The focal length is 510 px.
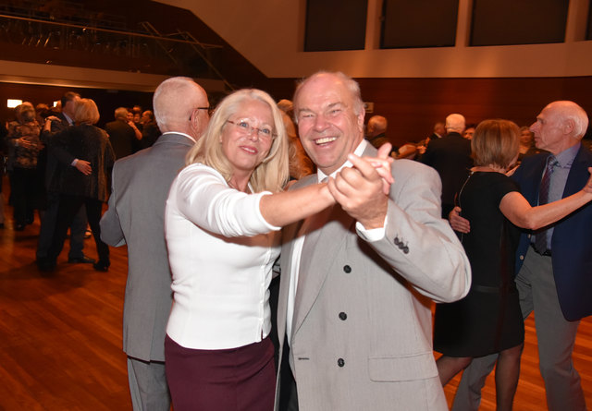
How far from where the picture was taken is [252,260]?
1.71 meters

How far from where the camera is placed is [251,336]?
177 cm

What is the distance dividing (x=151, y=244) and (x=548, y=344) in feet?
6.84

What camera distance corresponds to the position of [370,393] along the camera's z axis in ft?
4.77

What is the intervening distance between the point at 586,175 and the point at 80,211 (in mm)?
5241

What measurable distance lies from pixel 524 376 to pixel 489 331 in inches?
51.6

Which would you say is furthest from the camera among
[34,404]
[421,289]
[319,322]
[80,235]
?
[80,235]

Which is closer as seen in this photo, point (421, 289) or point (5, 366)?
point (421, 289)

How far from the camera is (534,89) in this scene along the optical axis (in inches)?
388

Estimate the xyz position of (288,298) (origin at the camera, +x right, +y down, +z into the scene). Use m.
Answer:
(-0.03, 0.32, 1.73)

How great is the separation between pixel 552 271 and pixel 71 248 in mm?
5080

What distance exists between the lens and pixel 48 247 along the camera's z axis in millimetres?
5684

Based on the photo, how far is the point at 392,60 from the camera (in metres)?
11.9

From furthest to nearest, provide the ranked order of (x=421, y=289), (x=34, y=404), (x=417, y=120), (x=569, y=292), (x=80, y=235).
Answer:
1. (x=417, y=120)
2. (x=80, y=235)
3. (x=34, y=404)
4. (x=569, y=292)
5. (x=421, y=289)

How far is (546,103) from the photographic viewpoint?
968 centimetres

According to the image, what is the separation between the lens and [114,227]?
2.44 m

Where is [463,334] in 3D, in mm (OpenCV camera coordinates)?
(867, 669, 2627)

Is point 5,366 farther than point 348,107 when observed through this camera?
Yes

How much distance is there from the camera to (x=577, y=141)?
9.18 feet

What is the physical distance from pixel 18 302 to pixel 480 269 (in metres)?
4.05

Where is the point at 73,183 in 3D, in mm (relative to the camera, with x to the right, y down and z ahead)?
(-2262, -226, 5172)

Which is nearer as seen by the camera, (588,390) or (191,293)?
(191,293)

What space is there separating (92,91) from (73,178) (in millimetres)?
11399
